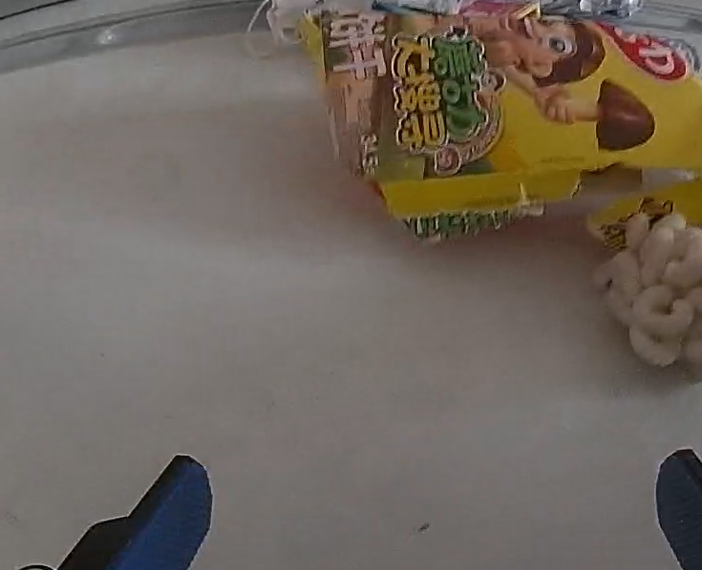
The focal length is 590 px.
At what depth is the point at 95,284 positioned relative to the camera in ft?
0.613

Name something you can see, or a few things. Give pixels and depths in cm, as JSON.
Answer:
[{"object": "yellow snack bag", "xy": [521, 109], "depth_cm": 16.5}, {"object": "white desk", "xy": [43, 300], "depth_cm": 18.2}]

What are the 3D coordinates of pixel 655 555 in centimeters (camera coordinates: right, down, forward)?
(8.0, 7.3, 12.9)

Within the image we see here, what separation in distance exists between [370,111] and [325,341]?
0.070m

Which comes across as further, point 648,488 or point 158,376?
point 158,376

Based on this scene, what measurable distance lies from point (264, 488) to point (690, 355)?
0.401 feet

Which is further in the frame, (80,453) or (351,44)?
(351,44)

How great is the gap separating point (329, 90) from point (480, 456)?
0.117m

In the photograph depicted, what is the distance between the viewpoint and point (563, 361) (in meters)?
0.169

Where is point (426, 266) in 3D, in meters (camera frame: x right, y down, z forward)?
(0.025, -0.006, 0.193)

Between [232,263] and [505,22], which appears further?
[232,263]

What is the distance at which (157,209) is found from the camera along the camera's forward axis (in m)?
0.210

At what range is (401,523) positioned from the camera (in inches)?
5.46

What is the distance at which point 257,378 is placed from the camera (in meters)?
0.166

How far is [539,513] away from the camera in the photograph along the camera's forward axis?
0.457ft

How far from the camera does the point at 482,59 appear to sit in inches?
6.59

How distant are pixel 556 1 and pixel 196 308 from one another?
0.275m

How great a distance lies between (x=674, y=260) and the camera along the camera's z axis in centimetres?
15.1
